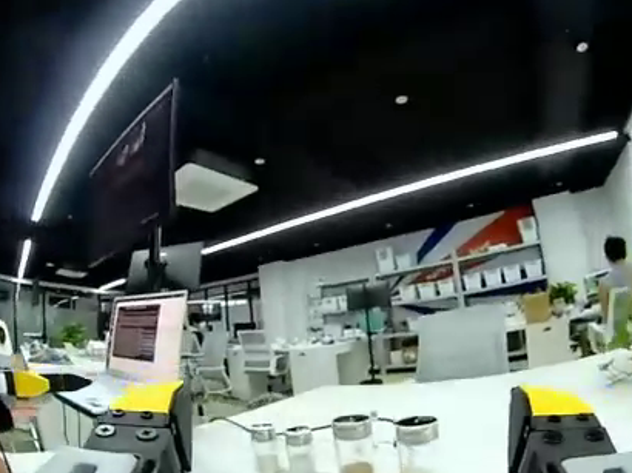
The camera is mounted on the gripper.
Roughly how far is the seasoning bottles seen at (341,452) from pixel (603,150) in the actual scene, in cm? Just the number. 516.1
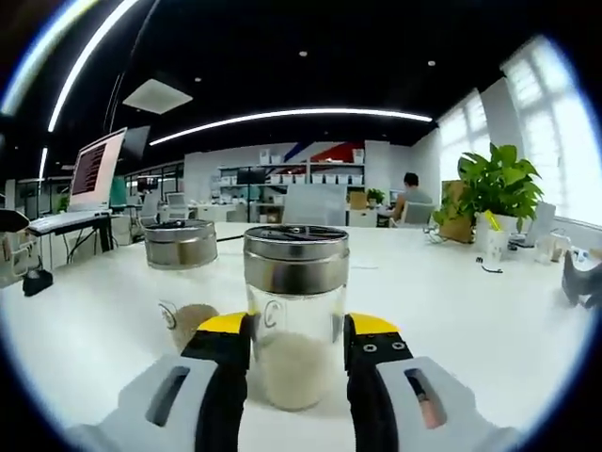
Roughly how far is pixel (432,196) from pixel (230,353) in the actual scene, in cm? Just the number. 468.1
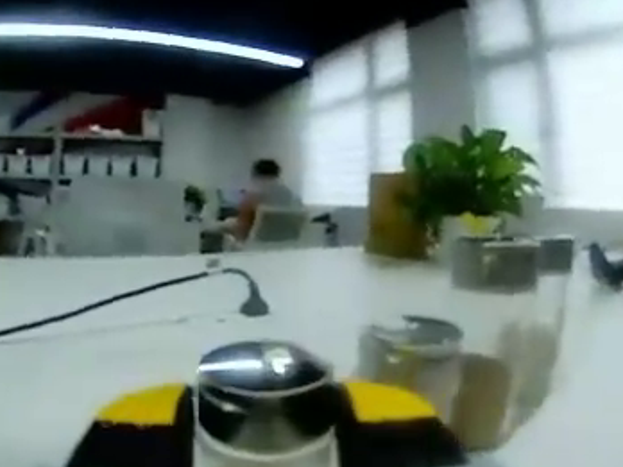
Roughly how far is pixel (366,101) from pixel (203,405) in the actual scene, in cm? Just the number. 384.2
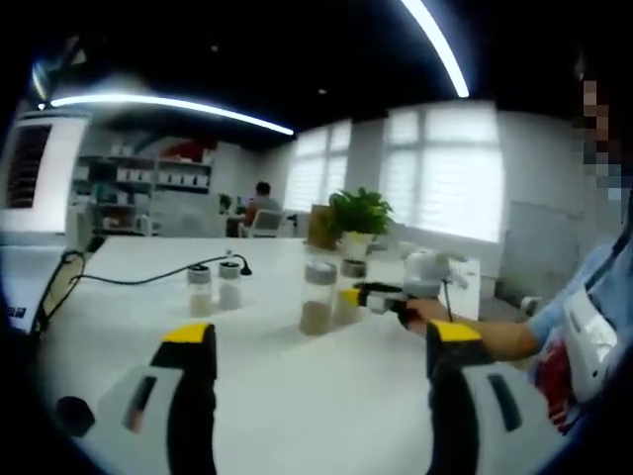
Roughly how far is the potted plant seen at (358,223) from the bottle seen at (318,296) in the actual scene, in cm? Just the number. 78.0
